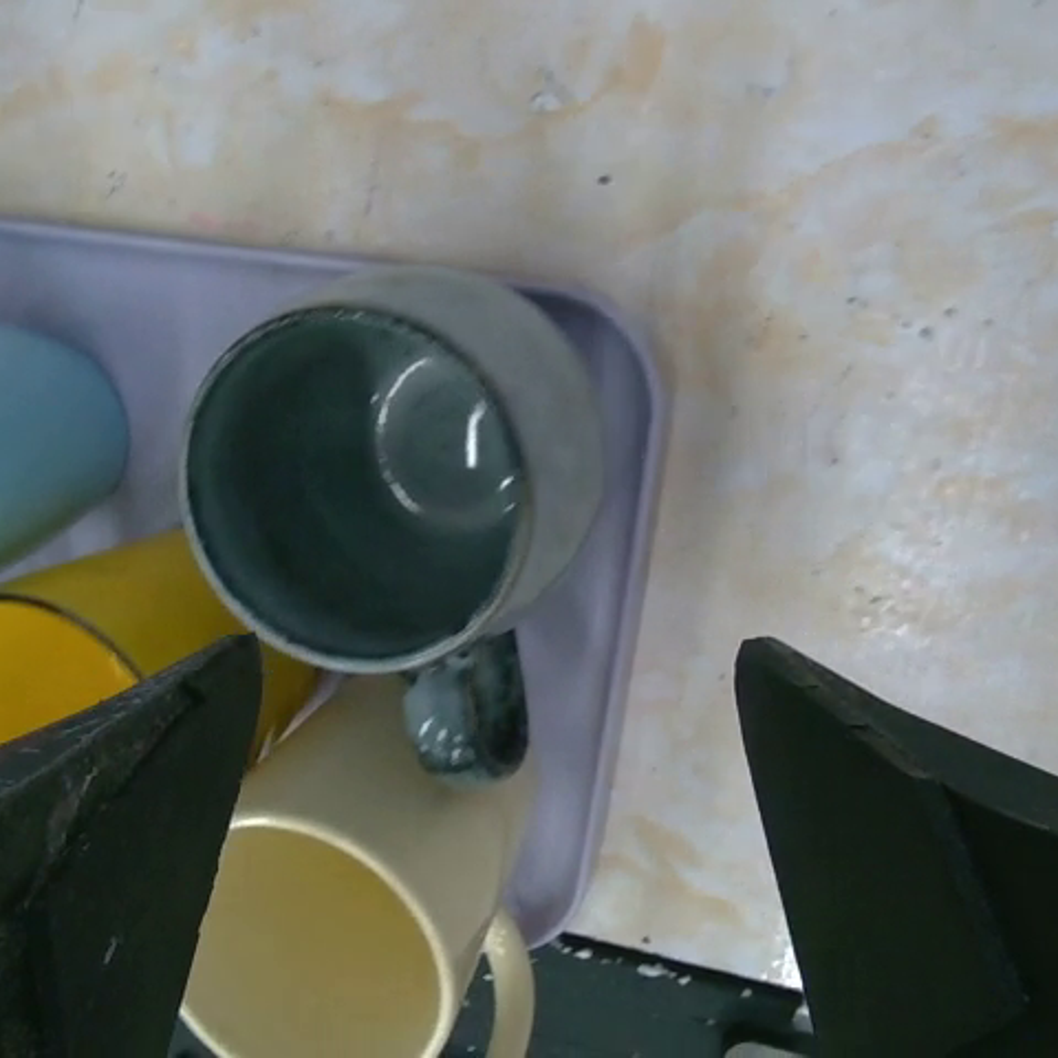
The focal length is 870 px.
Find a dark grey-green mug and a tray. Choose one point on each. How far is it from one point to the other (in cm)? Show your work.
Dark grey-green mug: at (395, 457), depth ≈ 26.0 cm
Tray: at (155, 307), depth ≈ 27.6 cm
Offset in the image plane ≈ 9.4 cm
Depth offset = 27.6 − 26.0 = 1.6 cm
Total distance = √(offset in the image plane² + depth offset²) = √(9.4² + 1.6²) = 9.5 cm
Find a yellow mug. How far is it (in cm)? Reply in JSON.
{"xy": [14, 660], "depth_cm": 23.5}
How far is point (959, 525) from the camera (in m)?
0.241
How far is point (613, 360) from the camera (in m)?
0.248
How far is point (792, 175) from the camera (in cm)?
22.9
